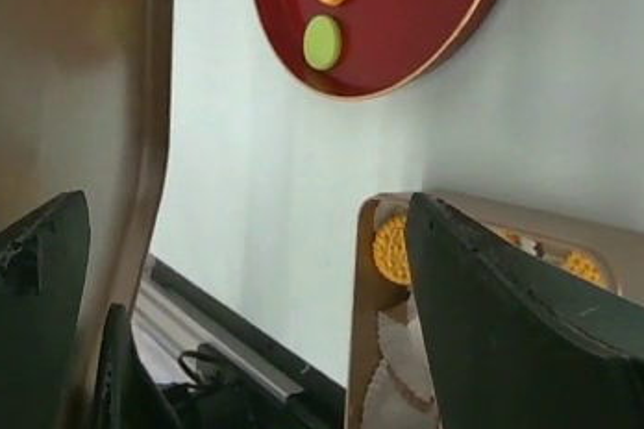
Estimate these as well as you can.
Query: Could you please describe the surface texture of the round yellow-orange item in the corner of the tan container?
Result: It has a bumpy, raised pattern on its surface.
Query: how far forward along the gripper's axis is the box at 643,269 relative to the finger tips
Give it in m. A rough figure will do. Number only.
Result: 0.08
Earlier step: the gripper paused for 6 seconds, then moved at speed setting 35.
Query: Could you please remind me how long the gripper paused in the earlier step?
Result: 6 seconds
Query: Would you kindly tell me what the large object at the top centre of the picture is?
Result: A round red tray
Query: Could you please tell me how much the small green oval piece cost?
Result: Sorry, the photo can't tell me its price.
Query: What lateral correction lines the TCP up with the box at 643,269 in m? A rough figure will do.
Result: 0.19 right
